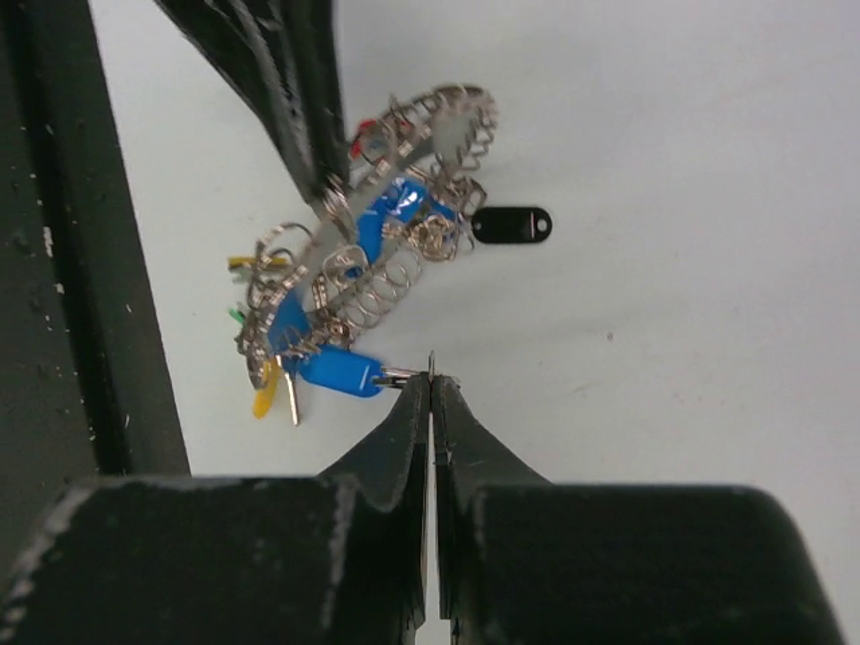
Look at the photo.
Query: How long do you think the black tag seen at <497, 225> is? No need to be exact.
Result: 0.05 meters
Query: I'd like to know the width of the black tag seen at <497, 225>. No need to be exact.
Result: 0.02 meters
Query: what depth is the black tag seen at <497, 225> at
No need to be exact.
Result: 0.31 meters
